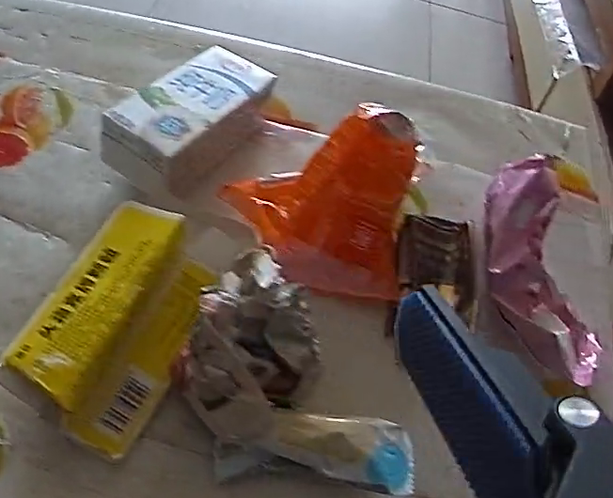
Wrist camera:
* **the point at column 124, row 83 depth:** 38.6 cm
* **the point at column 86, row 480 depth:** 25.4 cm
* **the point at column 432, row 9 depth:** 125.3 cm
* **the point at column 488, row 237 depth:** 34.2 cm
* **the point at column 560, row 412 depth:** 8.1 cm
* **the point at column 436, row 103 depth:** 42.9 cm
